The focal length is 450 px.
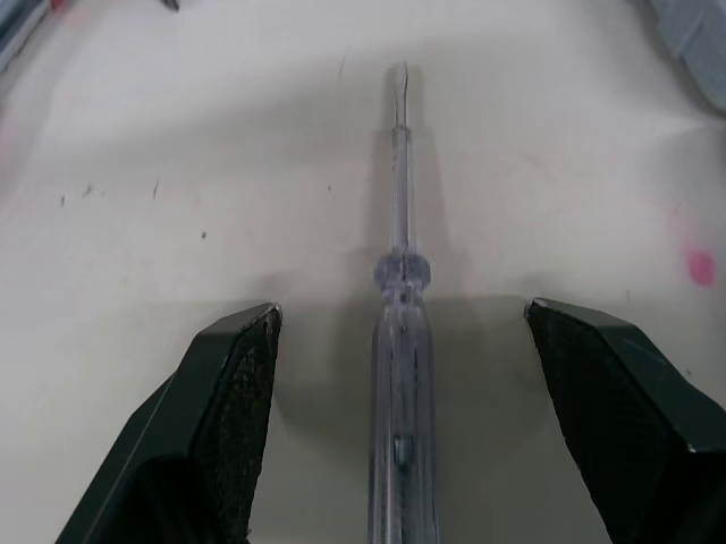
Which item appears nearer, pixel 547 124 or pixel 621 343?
pixel 621 343

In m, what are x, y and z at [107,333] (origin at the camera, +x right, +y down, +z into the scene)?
(-0.063, 0.015, 0.108)

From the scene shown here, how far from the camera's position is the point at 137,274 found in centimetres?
11.3

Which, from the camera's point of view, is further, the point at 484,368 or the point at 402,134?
the point at 402,134

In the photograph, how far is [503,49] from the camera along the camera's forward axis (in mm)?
127

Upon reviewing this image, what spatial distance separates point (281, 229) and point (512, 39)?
87 millimetres

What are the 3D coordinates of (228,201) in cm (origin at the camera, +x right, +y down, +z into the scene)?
(-3.6, -1.9, 11.8)

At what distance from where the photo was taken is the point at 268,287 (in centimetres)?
10.9

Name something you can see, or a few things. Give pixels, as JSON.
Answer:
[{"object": "clear screwdriver", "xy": [404, 340]}]

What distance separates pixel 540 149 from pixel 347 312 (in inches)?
2.61

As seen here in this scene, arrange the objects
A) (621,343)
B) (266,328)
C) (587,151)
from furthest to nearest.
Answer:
(587,151) → (266,328) → (621,343)

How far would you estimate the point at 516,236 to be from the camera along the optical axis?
0.11 metres

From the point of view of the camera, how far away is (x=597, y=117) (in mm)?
116

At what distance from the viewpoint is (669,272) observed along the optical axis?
10.2cm

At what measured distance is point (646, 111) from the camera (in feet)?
0.38

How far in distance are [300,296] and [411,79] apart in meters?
0.07

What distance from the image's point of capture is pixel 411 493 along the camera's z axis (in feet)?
0.28

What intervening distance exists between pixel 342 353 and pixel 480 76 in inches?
3.40
